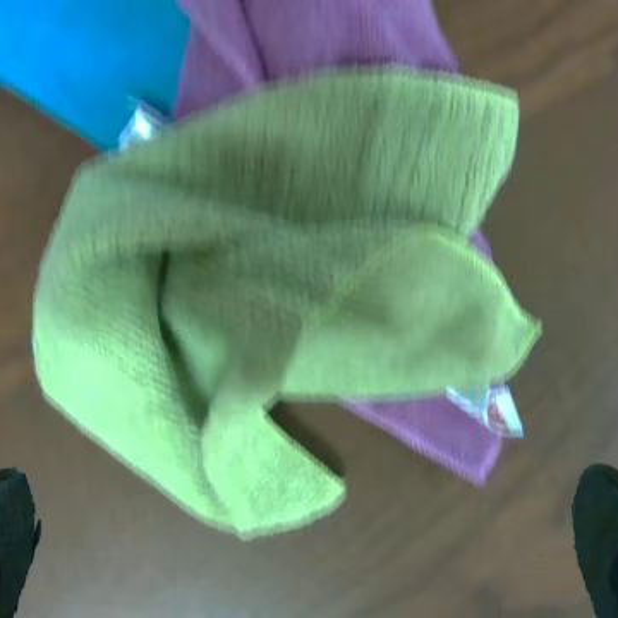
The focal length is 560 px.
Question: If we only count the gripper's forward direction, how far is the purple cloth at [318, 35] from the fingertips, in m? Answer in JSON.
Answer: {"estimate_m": 0.160}

